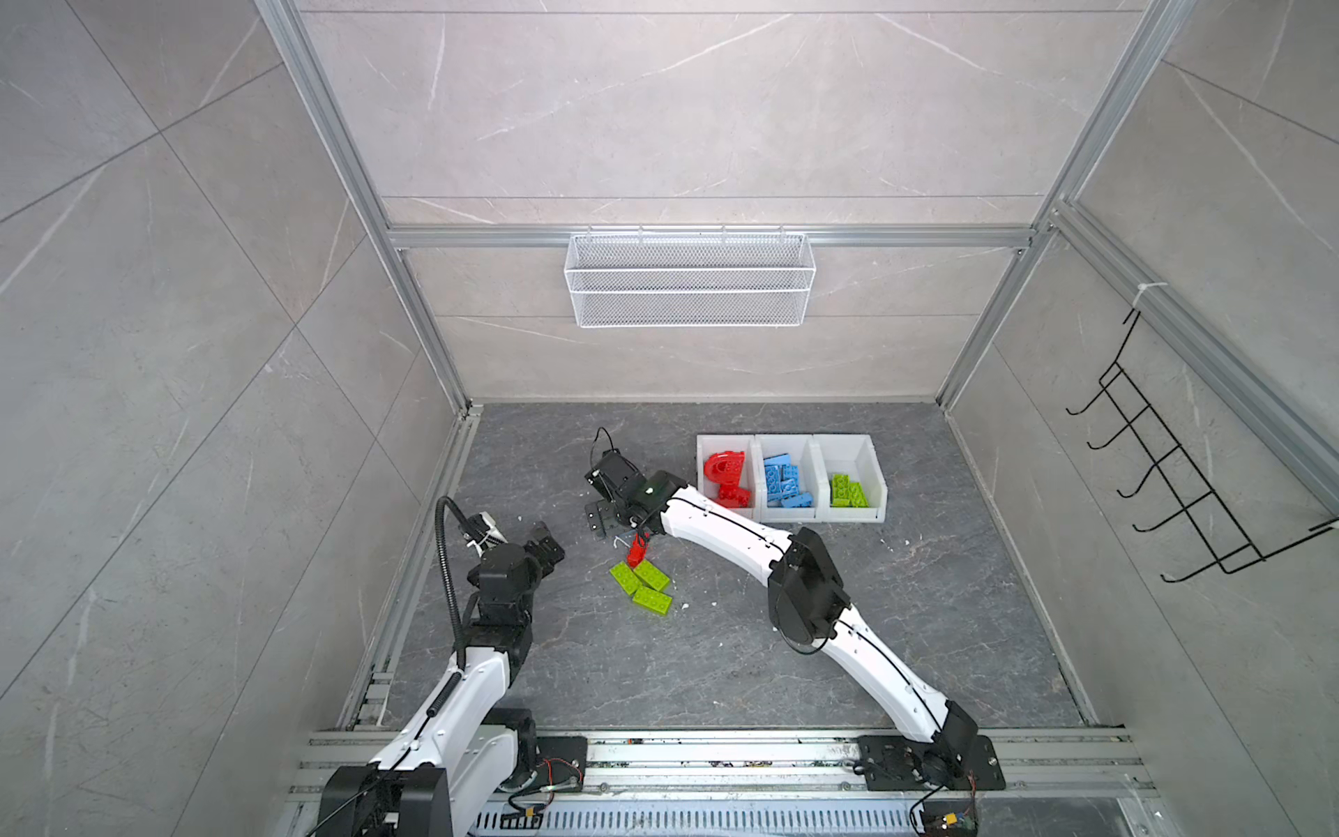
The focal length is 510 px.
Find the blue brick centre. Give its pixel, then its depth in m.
(776, 485), 1.005 m
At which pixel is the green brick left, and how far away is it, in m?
(625, 577), 0.935 m
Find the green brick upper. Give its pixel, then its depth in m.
(645, 570), 0.935 m
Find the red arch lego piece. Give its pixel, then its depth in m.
(724, 467), 1.045 m
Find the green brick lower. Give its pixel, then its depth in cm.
(661, 603), 89.6 cm
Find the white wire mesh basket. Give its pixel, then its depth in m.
(764, 286), 0.899 m
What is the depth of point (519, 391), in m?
1.251
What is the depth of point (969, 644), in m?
0.867
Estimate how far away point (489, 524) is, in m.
0.767
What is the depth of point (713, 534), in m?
0.670
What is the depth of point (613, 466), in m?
0.773
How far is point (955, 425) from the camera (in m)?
1.259
